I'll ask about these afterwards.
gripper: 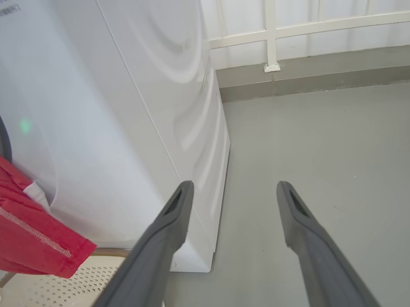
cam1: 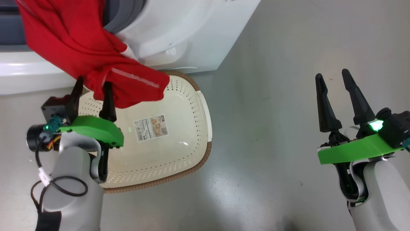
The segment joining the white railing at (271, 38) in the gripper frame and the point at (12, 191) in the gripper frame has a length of ninety-two centimetres.
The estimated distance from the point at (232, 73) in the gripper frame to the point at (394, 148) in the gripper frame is seventy-two centimetres.
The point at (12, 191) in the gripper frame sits twenty-eight centimetres from the camera.
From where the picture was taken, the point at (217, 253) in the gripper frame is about forty-five centimetres away.
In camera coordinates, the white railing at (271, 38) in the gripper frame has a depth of eighty-three centimetres.
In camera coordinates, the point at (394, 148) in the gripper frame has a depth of fifty-one centimetres.
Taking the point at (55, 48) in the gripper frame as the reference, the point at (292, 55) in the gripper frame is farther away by eighty-four centimetres.
